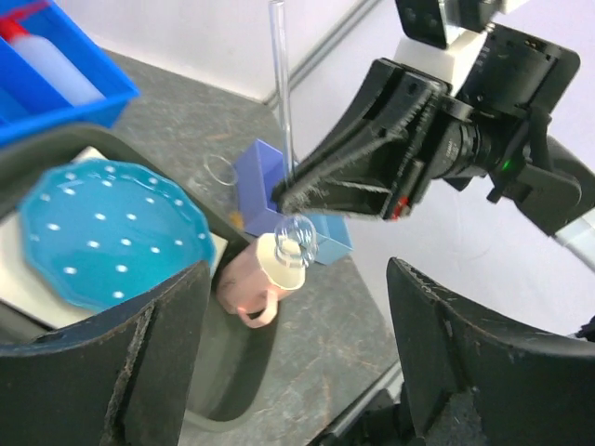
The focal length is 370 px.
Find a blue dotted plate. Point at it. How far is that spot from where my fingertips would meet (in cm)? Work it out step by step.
Where the fingertips would meet: at (298, 270), depth ≈ 14.9 cm
Blue dotted plate: at (110, 228), depth ≈ 38.9 cm
Ahead = object depth − fingertip depth = 38.9 − 14.9 = 24.0 cm
Right of the fingertips ≈ -20.5 cm
Down from the fingertips ≈ -1.5 cm
Straight-line distance = √(ahead² + right² + down²) = √(24.0² + (-20.5)² + (-1.5)²) = 31.6 cm
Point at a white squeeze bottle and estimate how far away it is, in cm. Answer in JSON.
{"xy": [40, 53], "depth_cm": 43.8}
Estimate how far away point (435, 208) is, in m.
0.794
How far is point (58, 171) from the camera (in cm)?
36.8
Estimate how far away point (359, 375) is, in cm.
64.2
